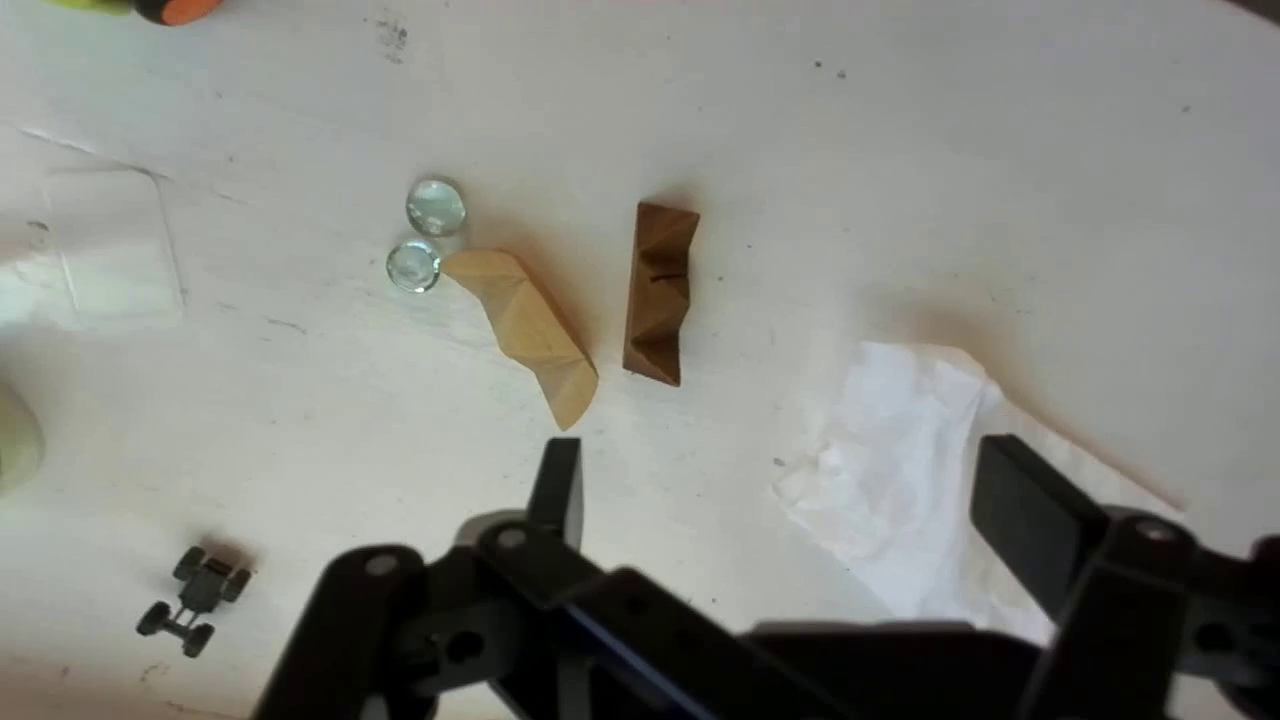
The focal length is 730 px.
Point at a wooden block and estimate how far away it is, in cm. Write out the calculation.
Pixel: (531, 328)
Edges: (470, 250), (587, 406)
Span in the image = √((587 - 470)² + (406 - 250)²) = 195 px
True span ≈ 6.8 cm
Distance = focal length · true span / span in the image = 730 · 6.8 / 195 = 25.5 cm
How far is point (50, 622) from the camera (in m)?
0.305
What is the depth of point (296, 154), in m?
0.254
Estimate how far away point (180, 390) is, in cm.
27.7
